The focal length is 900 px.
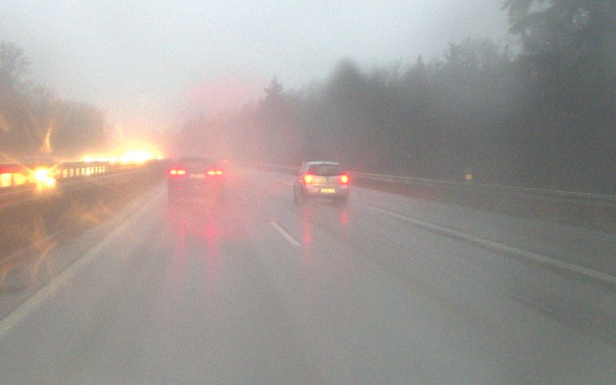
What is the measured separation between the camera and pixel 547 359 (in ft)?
24.1

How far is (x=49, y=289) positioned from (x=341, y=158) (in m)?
20.0

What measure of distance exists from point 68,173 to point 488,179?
15.9 metres

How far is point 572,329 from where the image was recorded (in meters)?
8.49

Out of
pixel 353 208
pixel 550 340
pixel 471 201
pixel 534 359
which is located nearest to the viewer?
pixel 534 359

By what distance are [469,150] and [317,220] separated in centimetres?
753

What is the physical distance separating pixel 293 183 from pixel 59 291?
19712mm

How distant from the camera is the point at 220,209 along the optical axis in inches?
1076

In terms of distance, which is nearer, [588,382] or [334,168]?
[588,382]

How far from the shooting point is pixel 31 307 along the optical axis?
9.10m

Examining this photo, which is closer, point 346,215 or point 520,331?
point 520,331

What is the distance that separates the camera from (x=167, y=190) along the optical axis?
1070 inches

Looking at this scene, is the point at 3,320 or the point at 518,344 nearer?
the point at 518,344

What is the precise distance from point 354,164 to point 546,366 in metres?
23.2

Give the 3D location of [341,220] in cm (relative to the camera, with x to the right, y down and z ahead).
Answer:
(107, 89, 2980)

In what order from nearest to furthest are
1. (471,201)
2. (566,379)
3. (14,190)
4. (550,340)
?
(566,379), (550,340), (14,190), (471,201)

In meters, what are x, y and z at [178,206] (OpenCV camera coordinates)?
(-3.95, 0.40, 27.15)

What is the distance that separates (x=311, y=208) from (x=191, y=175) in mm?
4533

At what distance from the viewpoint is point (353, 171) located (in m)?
30.0

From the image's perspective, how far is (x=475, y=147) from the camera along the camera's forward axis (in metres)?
34.1

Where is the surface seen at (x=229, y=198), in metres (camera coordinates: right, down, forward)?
(-2.42, 0.18, 27.38)

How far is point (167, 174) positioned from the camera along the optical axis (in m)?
27.1

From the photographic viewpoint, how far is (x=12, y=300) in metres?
9.41
